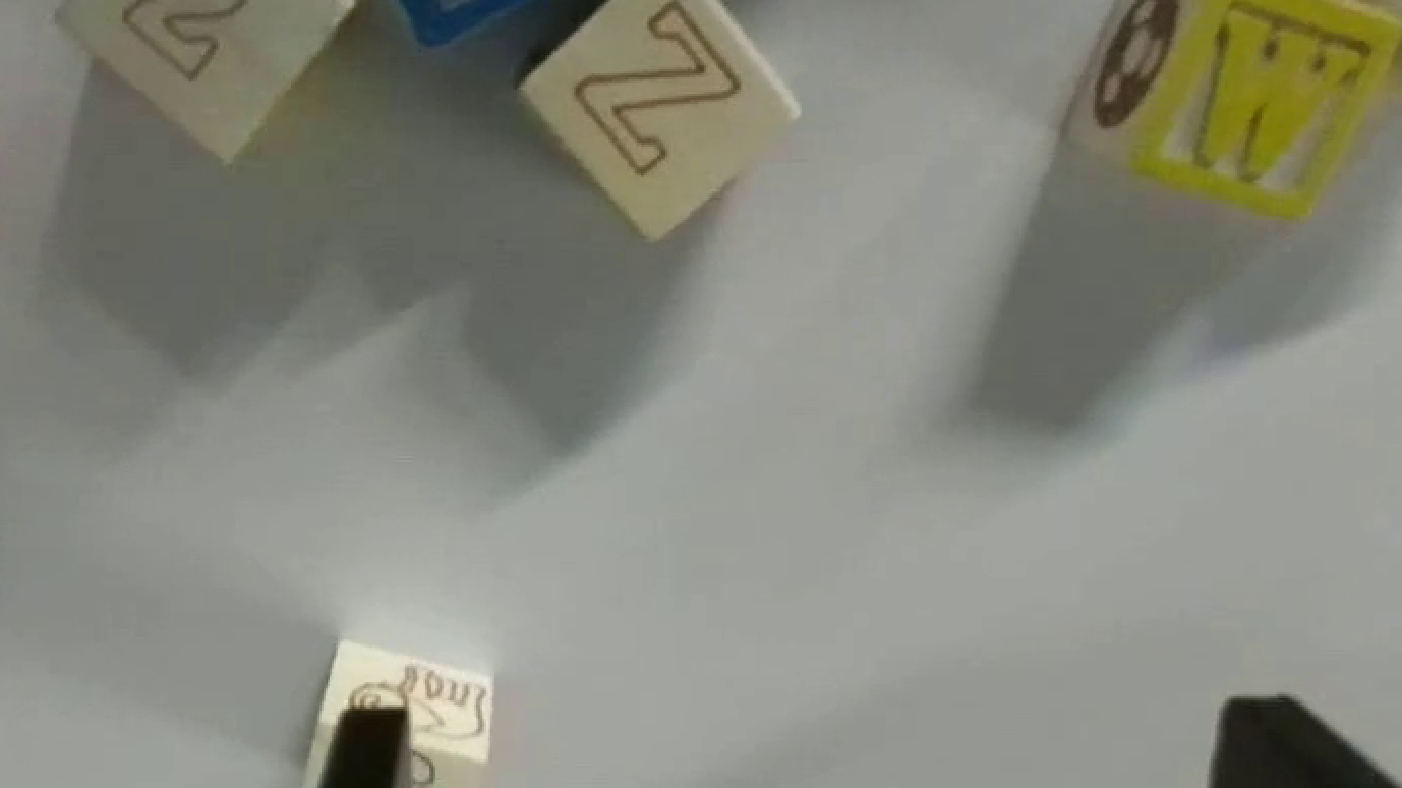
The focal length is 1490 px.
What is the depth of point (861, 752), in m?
0.291
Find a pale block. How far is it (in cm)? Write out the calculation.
Position in the image: (658, 96)
Edge pixels: (593, 16), (735, 178)
Size in the image = √((735 − 593)² + (178 − 16)²) = 215 px
True size ≈ 3.0 cm
Depth = focal length × true size / size in the image = 1490 × 3.0 / 215 = 20.8 cm
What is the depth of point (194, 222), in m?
0.252
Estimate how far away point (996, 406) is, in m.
0.262
